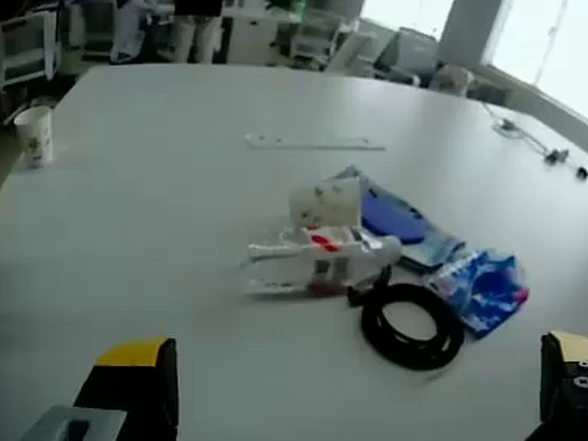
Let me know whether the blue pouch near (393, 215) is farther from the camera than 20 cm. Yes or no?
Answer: Yes.
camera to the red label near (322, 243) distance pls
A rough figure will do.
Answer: 32 cm.
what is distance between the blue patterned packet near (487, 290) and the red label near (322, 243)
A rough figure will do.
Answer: 23 cm.
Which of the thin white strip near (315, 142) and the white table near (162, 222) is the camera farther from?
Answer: The thin white strip.
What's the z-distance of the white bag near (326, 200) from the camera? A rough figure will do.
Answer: 38 cm.
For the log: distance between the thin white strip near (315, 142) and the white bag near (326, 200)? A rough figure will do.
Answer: 29 cm.
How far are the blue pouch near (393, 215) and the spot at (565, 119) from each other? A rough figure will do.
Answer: 238 cm.
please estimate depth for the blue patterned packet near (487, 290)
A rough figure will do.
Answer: 36 cm.
